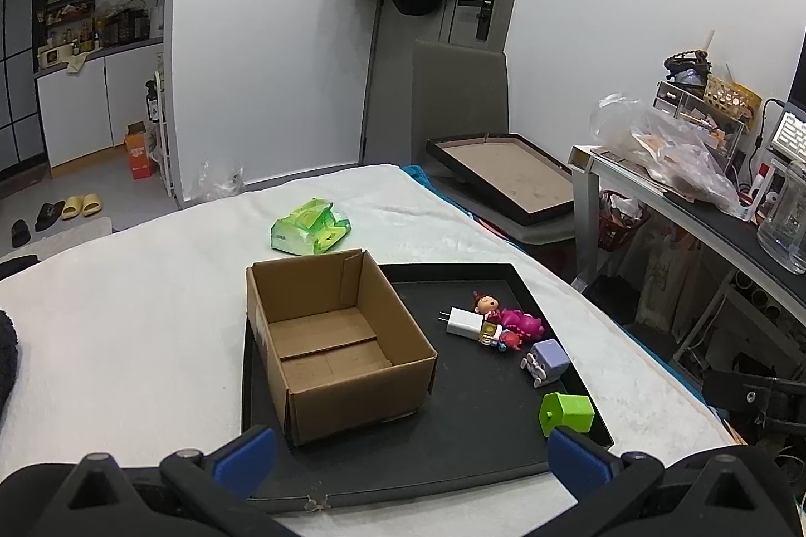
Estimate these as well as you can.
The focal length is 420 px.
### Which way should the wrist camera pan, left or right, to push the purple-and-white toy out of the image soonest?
Left

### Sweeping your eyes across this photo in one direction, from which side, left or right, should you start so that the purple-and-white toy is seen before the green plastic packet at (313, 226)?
Right

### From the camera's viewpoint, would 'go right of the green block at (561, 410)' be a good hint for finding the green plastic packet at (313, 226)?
No

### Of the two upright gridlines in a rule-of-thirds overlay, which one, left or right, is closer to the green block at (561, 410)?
Right

